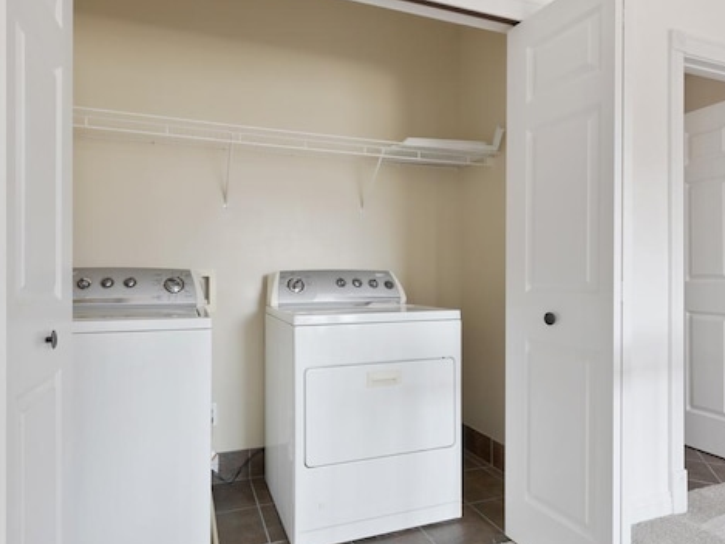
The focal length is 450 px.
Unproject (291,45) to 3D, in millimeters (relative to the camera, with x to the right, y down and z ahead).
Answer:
(-391, -1226, 2500)

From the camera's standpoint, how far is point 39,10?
1023mm

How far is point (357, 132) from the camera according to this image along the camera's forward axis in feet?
8.67

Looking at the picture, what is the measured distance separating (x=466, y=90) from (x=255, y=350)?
1.99m

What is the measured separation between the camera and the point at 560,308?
1.58m

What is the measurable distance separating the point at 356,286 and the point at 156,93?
136 cm

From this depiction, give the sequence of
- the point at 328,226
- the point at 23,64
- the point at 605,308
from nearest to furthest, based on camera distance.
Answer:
the point at 23,64
the point at 605,308
the point at 328,226

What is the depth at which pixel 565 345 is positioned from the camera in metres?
1.56

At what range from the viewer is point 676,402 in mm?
2010

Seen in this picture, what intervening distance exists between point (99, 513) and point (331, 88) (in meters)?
2.26

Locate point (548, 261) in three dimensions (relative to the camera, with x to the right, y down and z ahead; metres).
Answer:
(0.65, -0.03, 1.64)

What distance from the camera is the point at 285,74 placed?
8.12 feet

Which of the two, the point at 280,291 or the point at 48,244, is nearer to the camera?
the point at 48,244

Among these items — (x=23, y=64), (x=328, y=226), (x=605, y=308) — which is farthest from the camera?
(x=328, y=226)

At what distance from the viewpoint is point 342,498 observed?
1.74 metres

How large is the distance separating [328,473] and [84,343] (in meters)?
0.99

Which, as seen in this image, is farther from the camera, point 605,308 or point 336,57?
point 336,57

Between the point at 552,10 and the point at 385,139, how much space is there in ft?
4.00

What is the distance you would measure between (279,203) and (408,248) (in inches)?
32.4

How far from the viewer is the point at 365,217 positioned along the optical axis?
263 centimetres

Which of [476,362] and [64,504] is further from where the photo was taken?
[476,362]

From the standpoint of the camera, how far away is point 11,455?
845mm

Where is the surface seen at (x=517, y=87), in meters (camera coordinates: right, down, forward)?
(0.59, -0.70, 1.79)
